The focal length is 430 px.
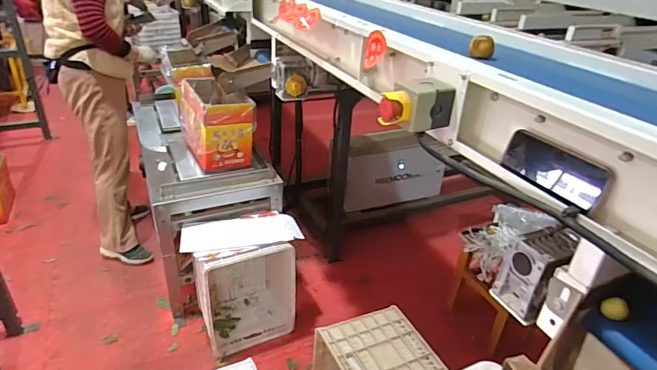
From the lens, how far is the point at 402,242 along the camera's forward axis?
2.29 metres

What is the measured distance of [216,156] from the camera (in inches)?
66.23

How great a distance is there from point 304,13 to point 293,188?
1.41 meters

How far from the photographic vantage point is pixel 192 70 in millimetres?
1962

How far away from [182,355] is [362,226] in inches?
45.10

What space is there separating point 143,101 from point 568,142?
7.267 feet

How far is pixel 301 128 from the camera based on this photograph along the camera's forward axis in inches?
91.20

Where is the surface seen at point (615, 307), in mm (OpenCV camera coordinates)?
(407, 174, 616)

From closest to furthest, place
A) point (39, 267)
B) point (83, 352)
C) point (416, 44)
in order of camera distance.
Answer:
point (416, 44), point (83, 352), point (39, 267)

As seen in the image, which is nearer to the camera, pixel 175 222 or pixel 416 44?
pixel 416 44

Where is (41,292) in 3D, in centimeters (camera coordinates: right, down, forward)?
(-133.2, 49.7, 201.5)

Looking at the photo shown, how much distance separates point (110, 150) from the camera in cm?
193.0

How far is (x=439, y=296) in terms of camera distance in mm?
2018

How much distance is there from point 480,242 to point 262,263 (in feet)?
3.16

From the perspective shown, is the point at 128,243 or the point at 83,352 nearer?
the point at 83,352

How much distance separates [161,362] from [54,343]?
1.511ft

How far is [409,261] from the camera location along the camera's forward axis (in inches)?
85.84

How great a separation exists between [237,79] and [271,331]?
107.2 centimetres

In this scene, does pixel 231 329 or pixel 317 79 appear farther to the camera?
pixel 231 329

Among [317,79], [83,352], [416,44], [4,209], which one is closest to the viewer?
[416,44]

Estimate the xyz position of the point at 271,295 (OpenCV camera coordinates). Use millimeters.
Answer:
(-267, 519, 2032)

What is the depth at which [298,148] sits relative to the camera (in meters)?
2.38

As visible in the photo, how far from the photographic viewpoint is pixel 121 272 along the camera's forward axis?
213.5 centimetres
